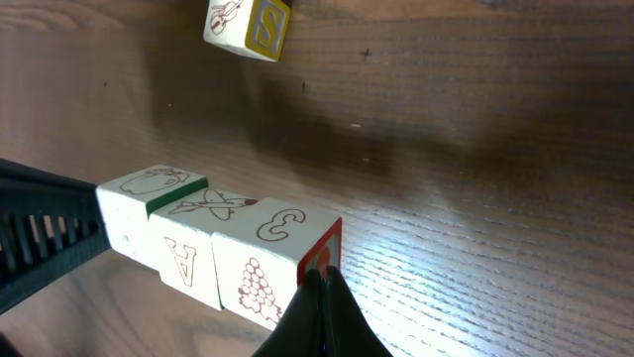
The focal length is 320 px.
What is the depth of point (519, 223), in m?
0.13
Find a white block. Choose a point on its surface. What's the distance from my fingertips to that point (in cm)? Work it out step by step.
Where the fingertips would meet: at (313, 295), depth ≈ 9.5 cm
White block: at (280, 239), depth ≈ 9.4 cm
Forward = object depth − fingertip depth = 9.4 − 9.5 = -0.1 cm
Right of the fingertips ≈ -0.9 cm
Down from the fingertips ≈ -1.7 cm
Total distance = √(forward² + right² + down²) = √((-0.1)² + (-0.9)² + (-1.7)²) = 1.9 cm
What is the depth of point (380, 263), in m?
0.16
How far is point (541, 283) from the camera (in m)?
0.12
